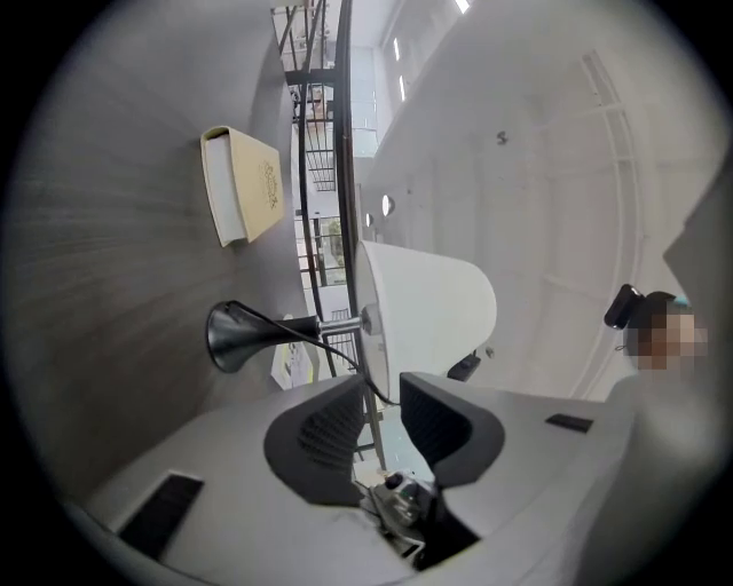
I want to know how far the spot at [435, 195] is from the camera.
A. 2.86 m
B. 1.86 m
A
what is distance between the spot at [223, 237] and the spot at [440, 179]
A. 2.04 m
B. 3.46 m
B
Which object lies further away from the lens, the spot at [223, 237] or the spot at [497, 258]?
A. the spot at [223, 237]
B. the spot at [497, 258]
B
